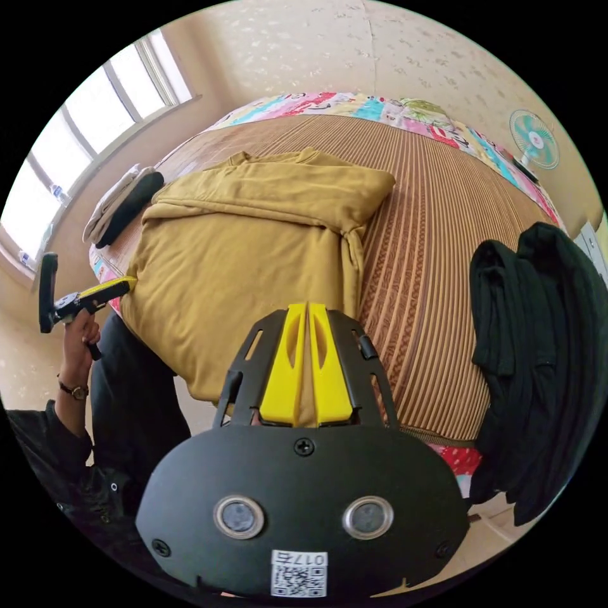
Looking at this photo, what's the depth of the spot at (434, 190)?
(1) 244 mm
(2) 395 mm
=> (1) 244 mm
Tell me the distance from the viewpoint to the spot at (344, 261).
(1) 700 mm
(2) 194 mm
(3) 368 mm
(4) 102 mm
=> (2) 194 mm
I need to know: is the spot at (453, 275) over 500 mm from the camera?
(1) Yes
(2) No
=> (2) No
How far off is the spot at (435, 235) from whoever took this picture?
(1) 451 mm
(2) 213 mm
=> (2) 213 mm
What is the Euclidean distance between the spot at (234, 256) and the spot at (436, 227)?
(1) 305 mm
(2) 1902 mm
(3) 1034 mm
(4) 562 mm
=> (1) 305 mm
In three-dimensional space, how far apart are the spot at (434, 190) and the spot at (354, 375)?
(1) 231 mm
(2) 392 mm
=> (2) 392 mm
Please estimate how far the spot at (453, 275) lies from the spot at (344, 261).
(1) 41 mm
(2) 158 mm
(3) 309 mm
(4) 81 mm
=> (2) 158 mm
